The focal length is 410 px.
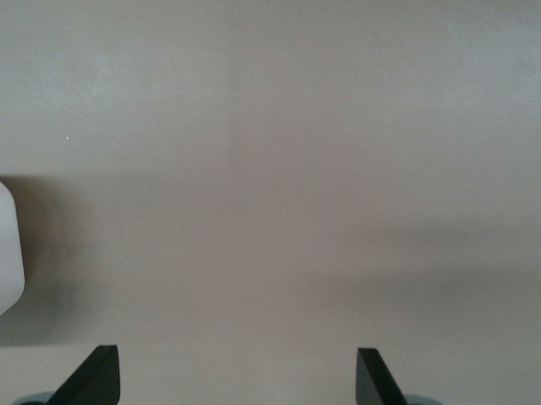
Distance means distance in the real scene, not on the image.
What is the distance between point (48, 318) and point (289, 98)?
473 mm

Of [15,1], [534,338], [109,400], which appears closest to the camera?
[109,400]

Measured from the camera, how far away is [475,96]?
0.541 metres

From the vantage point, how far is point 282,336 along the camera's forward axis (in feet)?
1.947

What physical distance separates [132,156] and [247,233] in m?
0.190

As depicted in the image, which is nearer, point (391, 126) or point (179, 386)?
point (391, 126)

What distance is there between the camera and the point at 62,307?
0.586 metres

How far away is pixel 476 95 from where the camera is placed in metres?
0.541

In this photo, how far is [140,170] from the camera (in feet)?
1.820

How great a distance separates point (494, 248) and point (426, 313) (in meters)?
0.134

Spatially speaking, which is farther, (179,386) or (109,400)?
(179,386)

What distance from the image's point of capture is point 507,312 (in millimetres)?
588

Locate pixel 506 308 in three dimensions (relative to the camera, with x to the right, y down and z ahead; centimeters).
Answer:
(34.6, 15.6, 58.7)

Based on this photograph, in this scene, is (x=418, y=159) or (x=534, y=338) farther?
(x=534, y=338)

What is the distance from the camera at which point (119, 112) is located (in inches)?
21.35

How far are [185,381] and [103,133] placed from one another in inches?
15.07

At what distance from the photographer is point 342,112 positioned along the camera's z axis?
54.4 centimetres

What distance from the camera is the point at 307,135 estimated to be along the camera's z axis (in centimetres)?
54.8

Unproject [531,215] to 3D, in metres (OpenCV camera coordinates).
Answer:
(0.367, 0.018, 0.566)

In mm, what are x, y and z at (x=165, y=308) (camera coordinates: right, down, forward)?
(-154, 155, 586)

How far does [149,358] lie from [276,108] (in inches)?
16.17

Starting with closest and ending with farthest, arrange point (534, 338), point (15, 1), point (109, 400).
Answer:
1. point (109, 400)
2. point (15, 1)
3. point (534, 338)

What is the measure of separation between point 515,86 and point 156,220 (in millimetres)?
520
